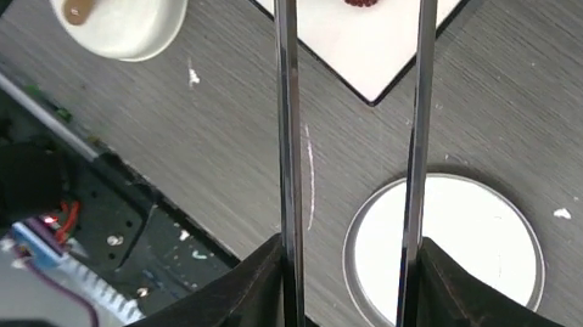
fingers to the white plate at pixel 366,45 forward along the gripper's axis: 0.177 meters.
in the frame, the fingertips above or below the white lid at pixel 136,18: Below.
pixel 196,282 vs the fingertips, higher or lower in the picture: Lower.
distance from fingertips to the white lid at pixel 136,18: 0.276 meters.
